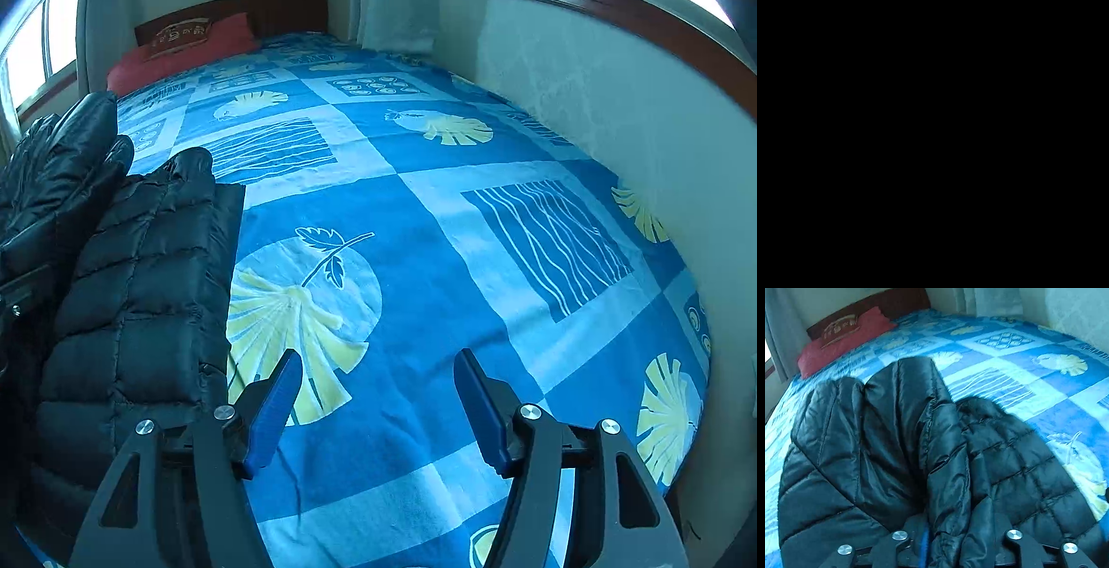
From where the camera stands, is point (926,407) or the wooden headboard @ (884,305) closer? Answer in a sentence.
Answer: Of the wooden headboard @ (884,305) and point (926,407), the one nearer the lens is point (926,407).
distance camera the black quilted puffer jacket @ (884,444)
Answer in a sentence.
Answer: The black quilted puffer jacket @ (884,444) is at a depth of 6.3 inches.
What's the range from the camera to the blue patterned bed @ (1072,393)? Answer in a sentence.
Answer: The camera is separated from the blue patterned bed @ (1072,393) by 10.5 inches.
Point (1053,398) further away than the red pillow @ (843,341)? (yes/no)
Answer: No
